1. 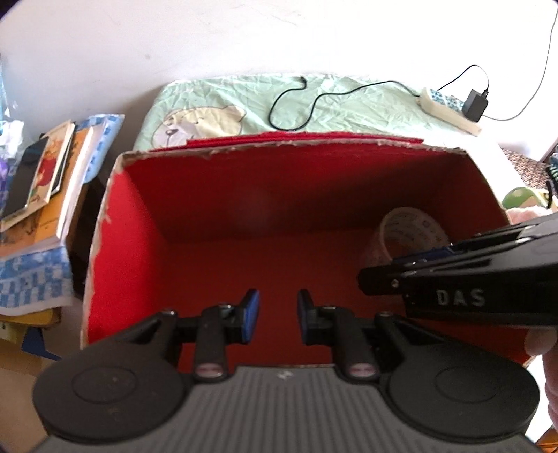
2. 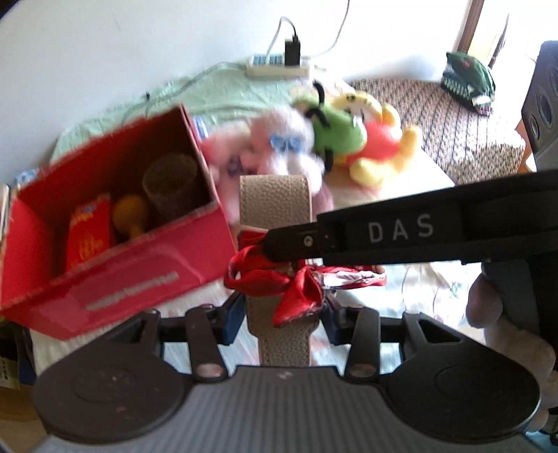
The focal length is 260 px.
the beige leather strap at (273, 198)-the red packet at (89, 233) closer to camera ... beige leather strap
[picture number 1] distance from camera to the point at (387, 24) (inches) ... 16
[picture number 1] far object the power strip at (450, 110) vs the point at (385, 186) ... power strip at (450, 110)
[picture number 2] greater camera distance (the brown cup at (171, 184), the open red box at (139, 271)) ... brown cup
